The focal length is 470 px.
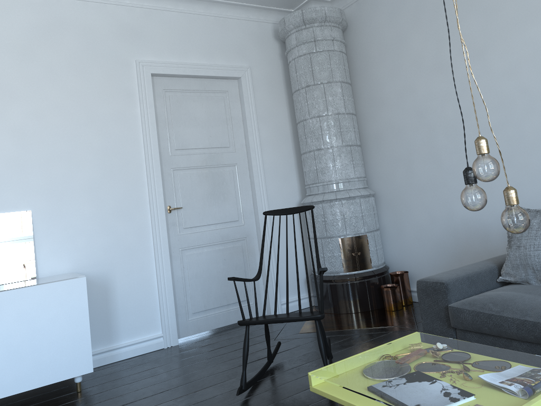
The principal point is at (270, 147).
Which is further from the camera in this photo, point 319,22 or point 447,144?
point 319,22

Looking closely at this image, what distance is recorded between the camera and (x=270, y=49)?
16.3ft

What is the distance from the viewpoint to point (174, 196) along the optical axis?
418 cm

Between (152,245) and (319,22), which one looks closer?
(152,245)

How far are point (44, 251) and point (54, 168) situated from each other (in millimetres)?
635

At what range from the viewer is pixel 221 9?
15.4 ft

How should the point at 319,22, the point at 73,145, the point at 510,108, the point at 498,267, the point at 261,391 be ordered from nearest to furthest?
the point at 261,391, the point at 498,267, the point at 510,108, the point at 73,145, the point at 319,22

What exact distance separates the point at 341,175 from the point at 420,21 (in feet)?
5.07

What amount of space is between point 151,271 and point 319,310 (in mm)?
1617

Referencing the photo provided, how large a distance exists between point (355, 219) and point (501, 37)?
193 cm

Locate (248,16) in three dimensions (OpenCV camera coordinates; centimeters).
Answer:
(-23, -137, 488)

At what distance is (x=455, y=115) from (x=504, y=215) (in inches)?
107

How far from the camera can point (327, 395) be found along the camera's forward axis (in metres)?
1.64

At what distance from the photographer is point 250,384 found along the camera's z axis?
2.71 m

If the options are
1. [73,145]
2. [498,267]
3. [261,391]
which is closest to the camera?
[261,391]

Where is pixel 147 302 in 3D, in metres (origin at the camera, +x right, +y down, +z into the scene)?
(-1.01, 1.28, 3.84)

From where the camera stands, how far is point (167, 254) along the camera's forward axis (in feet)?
13.0

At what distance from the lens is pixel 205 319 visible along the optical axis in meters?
4.12

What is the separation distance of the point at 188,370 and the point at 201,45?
286 cm

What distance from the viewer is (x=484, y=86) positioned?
3612 millimetres

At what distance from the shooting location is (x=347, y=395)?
160cm

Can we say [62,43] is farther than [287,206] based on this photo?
No

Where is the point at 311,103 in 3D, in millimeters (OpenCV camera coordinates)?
(396, -422, 4502)
